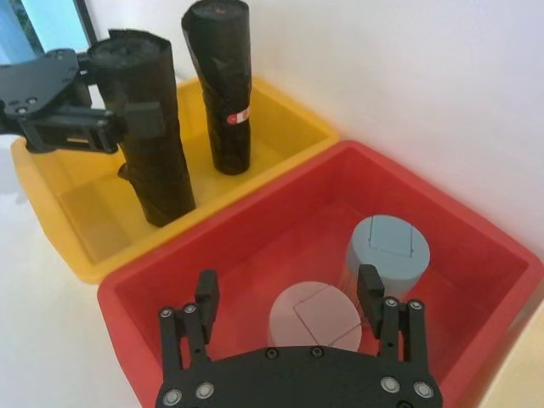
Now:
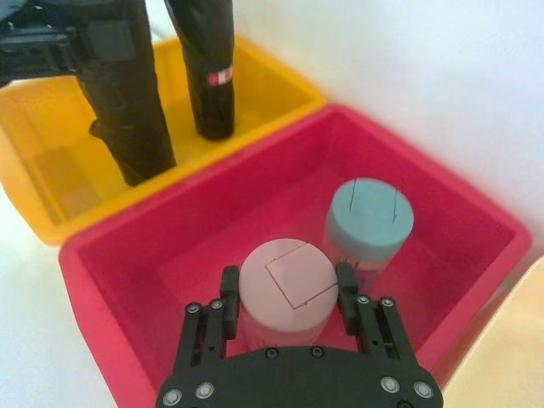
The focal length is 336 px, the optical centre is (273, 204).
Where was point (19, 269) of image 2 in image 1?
[52, 304]
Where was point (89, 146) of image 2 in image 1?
[113, 182]
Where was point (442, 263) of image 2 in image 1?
[458, 292]
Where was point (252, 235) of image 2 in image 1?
[272, 268]
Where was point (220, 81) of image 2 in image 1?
[238, 120]
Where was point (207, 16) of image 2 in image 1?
[228, 64]
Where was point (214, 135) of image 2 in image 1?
[232, 171]
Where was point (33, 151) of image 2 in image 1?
[63, 190]
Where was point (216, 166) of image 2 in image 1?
[239, 203]
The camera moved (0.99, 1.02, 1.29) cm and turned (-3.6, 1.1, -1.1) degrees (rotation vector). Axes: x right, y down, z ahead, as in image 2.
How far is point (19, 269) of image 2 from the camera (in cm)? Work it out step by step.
Same point in image 1: (52, 304)
Lens distortion: small
Corrected for the turn = (52, 304) rotated by (3.6, -1.1, 1.1) degrees = (45, 278)
Shift in x = 45 - 19 = 26 px
Pixels from centre = 45 - 273 = -228 px
Depth = (focal length · move right - pixels from centre · move ahead) / shift = (336 · 0.99 - (-228) · 1.29) / 26 = (332.64 - (-294.12)) / 26 = 626.76 / 26 = 24.1 cm
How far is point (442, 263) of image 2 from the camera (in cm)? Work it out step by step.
Same point in image 1: (458, 292)
Lens distortion: small
Corrected for the turn = (458, 292) rotated by (3.6, -1.1, 1.1) degrees = (446, 272)
Shift in y = 272 - 263 = 9 px, too small to triangulate
Estimated depth ≈ 25.9 cm
